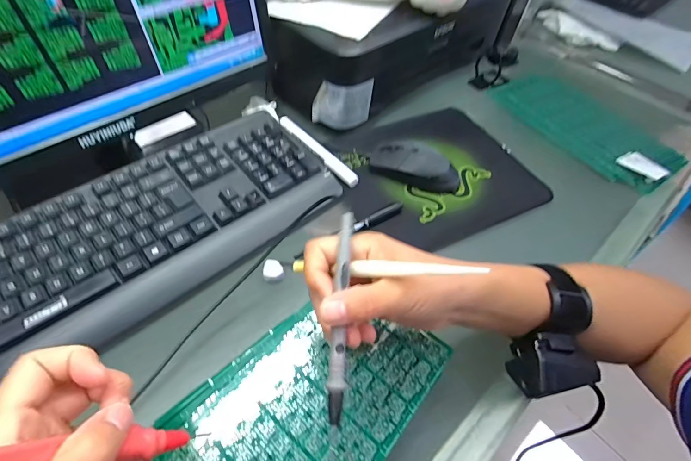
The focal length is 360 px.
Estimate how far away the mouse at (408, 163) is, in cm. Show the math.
Opposite edges: (370, 152), (460, 185)
Physical size ≈ 11.8 cm
Size in pixels = √((460 − 370)² + (185 − 152)²) = 96 px
Depth = focal length × physical size ÷ size in pixels = 360 × 11.8 ÷ 96 = 44.2 cm
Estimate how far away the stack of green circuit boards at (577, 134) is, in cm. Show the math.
Opposite edges: (508, 82), (666, 179)
Physical size ≈ 27.4 cm
Size in pixels = √((666 − 508)² + (179 − 82)²) = 185 px
Depth = focal length × physical size ÷ size in pixels = 360 × 27.4 ÷ 185 = 53.3 cm
